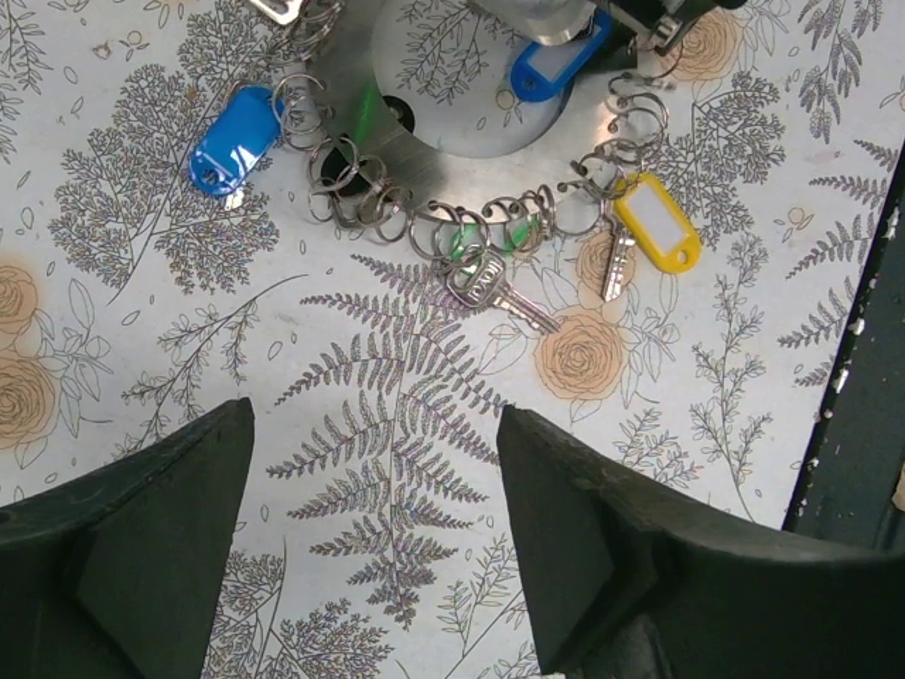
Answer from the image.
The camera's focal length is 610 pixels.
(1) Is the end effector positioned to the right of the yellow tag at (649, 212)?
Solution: no
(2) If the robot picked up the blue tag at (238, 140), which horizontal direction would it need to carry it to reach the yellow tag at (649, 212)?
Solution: right
